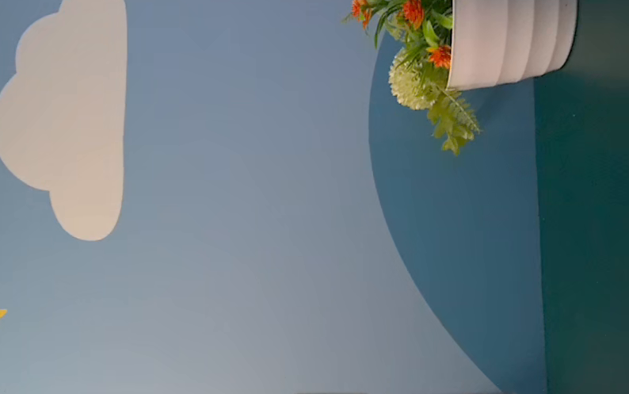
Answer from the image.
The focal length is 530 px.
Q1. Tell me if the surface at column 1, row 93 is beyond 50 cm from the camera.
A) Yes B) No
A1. A) Yes

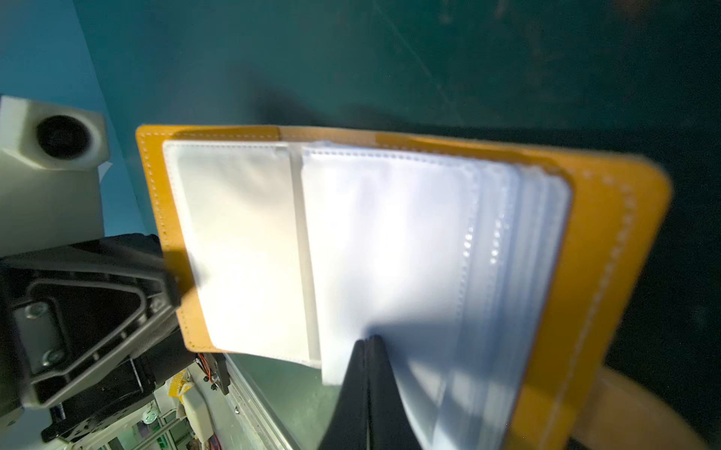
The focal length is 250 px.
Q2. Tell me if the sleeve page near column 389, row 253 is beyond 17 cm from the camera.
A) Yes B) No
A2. B) No

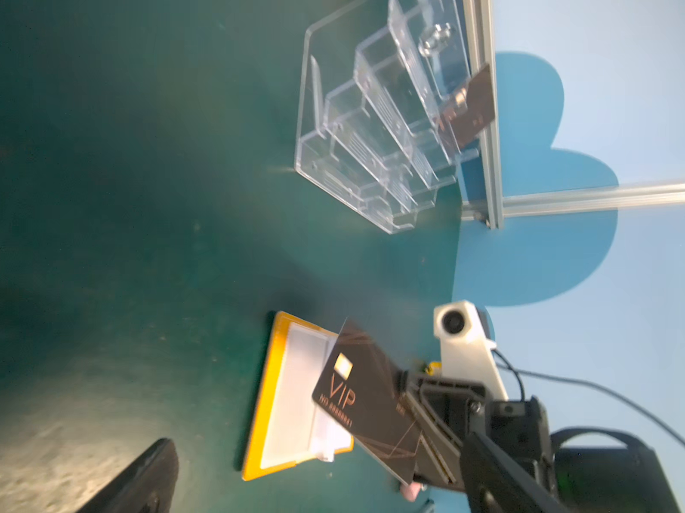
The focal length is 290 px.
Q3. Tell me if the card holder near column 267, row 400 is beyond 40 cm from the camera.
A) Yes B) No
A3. B) No

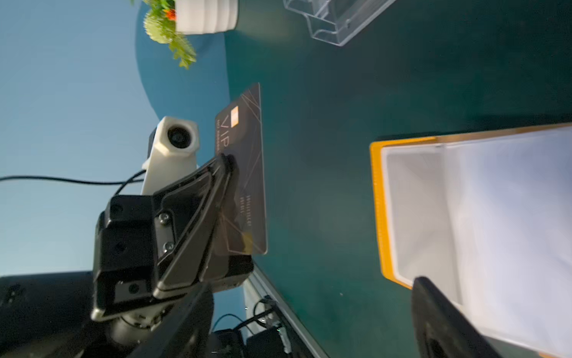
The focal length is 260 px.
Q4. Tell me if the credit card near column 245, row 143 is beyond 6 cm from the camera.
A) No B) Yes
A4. B) Yes

